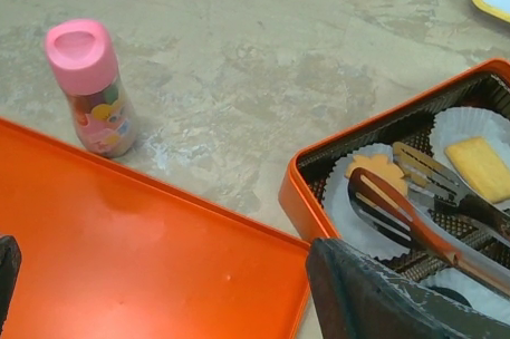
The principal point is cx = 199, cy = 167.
### Measured from the gripper fingertips, where does the pink-capped bottle sit? Use centimeters and the camera axes x right, y down, z forward, and give x, y, z.
(-6.7, -10.1, 14.8)

### What would the camera-frame (x right, y down, z forward) coordinates of the orange lid be, in centimeters, if you shifted the origin to the gripper's fingertips?
(-2.2, 7.3, 19.8)

